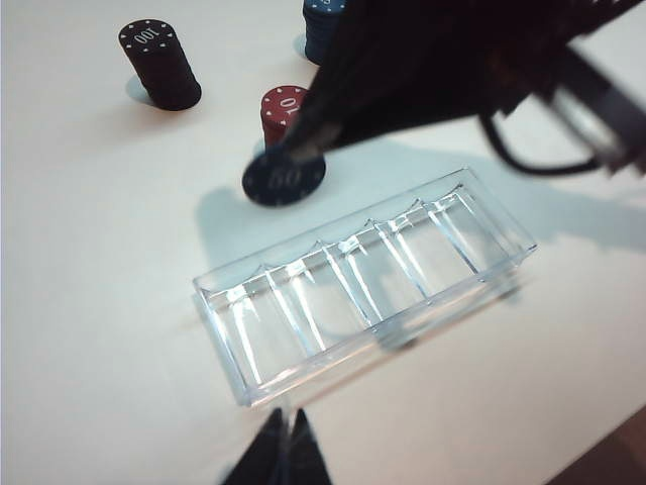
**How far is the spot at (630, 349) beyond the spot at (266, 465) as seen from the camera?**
Approx. 20.5 cm

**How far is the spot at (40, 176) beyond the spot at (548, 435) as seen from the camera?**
Approx. 6.6 cm

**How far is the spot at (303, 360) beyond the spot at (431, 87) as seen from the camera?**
Approx. 9.8 cm

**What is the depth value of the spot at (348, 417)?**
Approx. 25.0 cm

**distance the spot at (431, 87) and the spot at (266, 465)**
Approx. 13.7 cm

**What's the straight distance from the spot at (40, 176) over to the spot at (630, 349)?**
Approx. 40.2 cm

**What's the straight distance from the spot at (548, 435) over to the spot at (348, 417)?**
Approx. 11.0 cm

